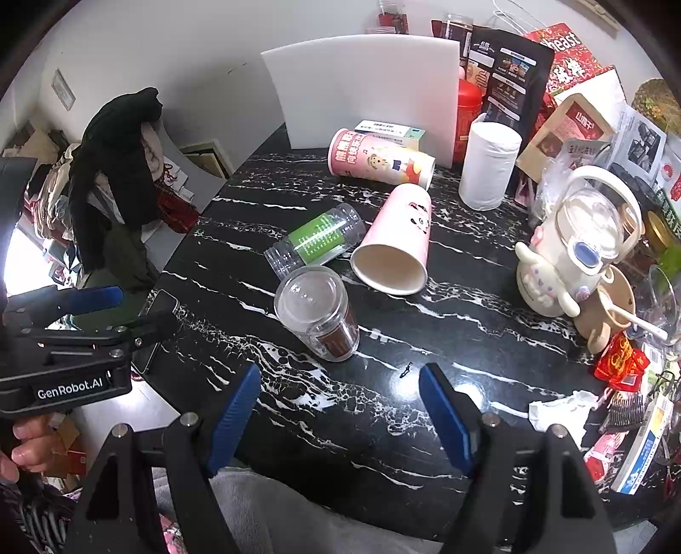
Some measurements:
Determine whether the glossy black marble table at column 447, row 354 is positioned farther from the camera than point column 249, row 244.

no

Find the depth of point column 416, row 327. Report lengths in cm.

30.2 cm

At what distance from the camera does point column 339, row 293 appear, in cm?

20.4 cm

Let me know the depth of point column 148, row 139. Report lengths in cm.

63.8 cm

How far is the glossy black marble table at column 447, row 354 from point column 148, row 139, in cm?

110.0 cm

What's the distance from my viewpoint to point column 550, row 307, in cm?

23.4 cm

